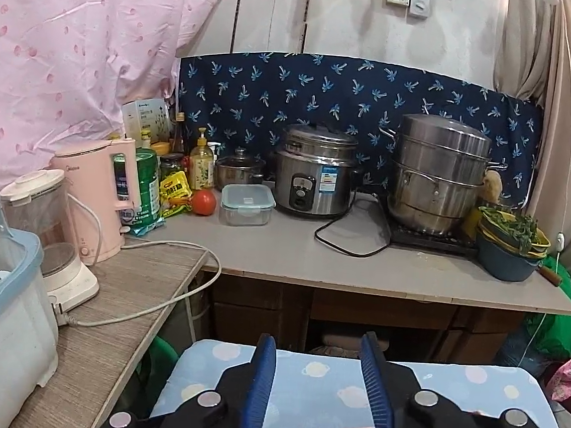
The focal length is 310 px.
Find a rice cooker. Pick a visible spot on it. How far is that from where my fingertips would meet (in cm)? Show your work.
Where the fingertips would meet: pixel (316, 340), depth ≈ 13.1 cm
Rice cooker: pixel (317, 165), depth ≈ 83.0 cm
Ahead = object depth - fingertip depth = 83.0 - 13.1 = 69.9 cm
Right of the fingertips ≈ 0.1 cm
Down from the fingertips ≈ -29.9 cm
Straight-line distance = √(ahead² + right² + down²) = √(69.9² + 0.1² + (-29.9)²) = 76.0 cm
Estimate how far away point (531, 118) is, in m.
0.900
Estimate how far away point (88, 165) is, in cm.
44.6
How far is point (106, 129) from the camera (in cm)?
67.7
